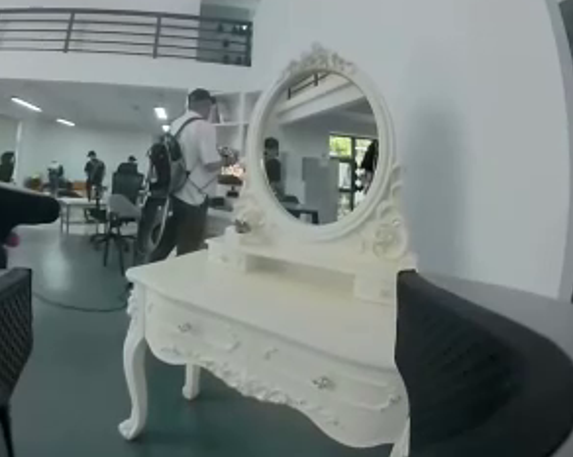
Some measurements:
Which has more distance from the camera: the white carved dressing table seen at x=273, y=354 or the backpack seen at x=177, y=173?
A: the white carved dressing table
B: the backpack
Answer: B: the backpack
Which has more distance from the camera: point x=114, y=26 or point x=436, y=234?
A: point x=114, y=26
B: point x=436, y=234
Answer: A: point x=114, y=26
Which has more distance from the camera: point x=216, y=165 or point x=191, y=397?
A: point x=216, y=165
B: point x=191, y=397
Answer: A: point x=216, y=165
Which has more distance from the camera: point x=281, y=330 or point x=210, y=155?
A: point x=210, y=155
B: point x=281, y=330
Answer: A: point x=210, y=155
Depth reading at point x=303, y=240?
A: 0.19 metres
B: 0.63 metres
C: 1.14 metres
D: 0.34 metres
Answer: C: 1.14 metres
Find the real distance, not the image one, between the backpack seen at x=177, y=173 and the white carved dressing table seen at x=273, y=354.
A: 1.52 metres
B: 0.35 metres
C: 0.73 metres
D: 3.16 metres
Answer: A: 1.52 metres
